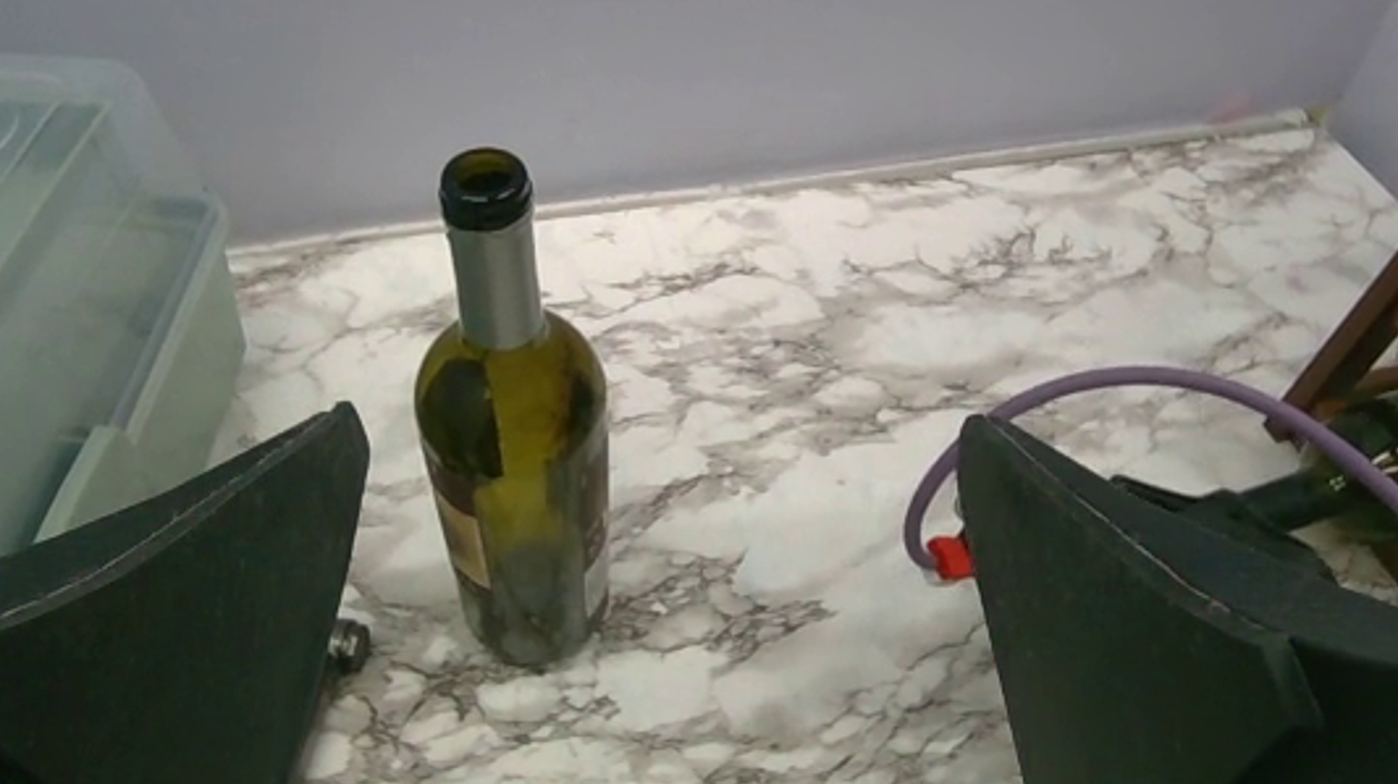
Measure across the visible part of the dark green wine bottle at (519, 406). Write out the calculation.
Real size ≈ 7.0 cm
Edge pixels: (415, 411), (604, 403)
Size in pixels = √((604 − 415)² + (411 − 403)²) = 189 px
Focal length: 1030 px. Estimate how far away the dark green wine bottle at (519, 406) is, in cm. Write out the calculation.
Depth = focal length × real size ÷ size in pixels = 1030 × 7.0 ÷ 189 = 38.1 cm
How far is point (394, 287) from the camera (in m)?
0.68
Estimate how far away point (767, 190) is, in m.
0.77
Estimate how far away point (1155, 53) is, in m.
0.80
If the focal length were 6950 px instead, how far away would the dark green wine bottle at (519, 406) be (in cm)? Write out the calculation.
Depth = focal length × real size ÷ size in pixels = 6950 × 7.0 ÷ 189 = 257.4 cm
